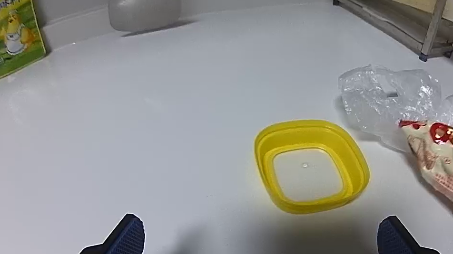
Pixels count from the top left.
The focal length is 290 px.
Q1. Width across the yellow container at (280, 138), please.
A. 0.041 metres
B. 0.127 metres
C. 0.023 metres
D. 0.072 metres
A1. D.

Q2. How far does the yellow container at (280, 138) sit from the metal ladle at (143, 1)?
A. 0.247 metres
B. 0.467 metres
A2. A.

